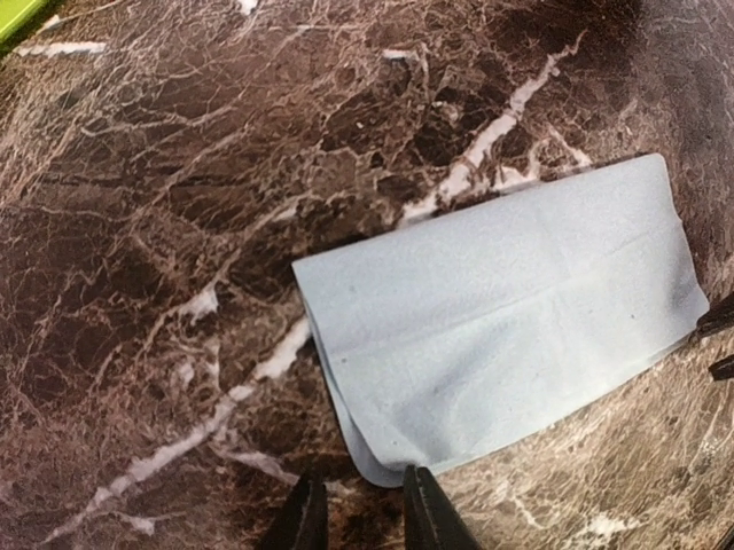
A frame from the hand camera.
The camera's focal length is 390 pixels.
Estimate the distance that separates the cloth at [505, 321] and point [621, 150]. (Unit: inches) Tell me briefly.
My estimate is 3.2 in.
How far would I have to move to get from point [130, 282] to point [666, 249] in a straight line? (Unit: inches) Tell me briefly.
Straight line: 6.8 in.
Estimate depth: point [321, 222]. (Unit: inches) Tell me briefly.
The camera is 4.1 in from point [321, 222].
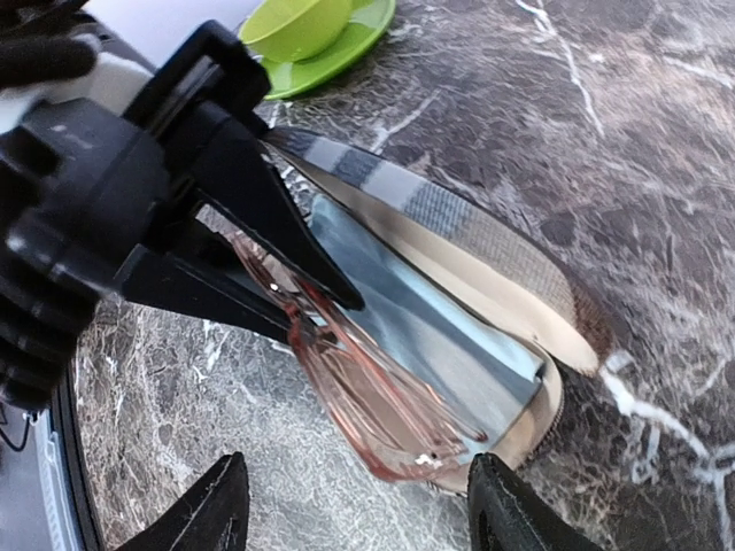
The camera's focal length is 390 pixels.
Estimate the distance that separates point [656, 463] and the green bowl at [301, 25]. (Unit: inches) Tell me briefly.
My estimate is 13.6 in.
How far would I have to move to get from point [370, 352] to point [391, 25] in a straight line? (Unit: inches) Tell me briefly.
Straight line: 11.2 in.
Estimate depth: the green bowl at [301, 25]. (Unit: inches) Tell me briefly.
The camera is 10.5 in from the green bowl at [301, 25].
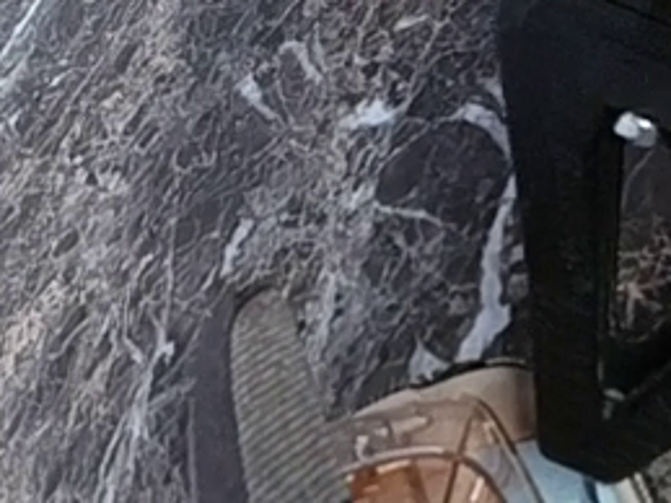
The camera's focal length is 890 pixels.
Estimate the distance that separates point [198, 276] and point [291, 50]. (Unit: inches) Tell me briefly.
My estimate is 2.8 in.
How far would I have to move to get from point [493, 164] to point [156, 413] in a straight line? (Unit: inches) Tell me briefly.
Straight line: 3.9 in.
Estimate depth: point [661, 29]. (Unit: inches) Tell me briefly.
The camera is 3.5 in from point [661, 29].
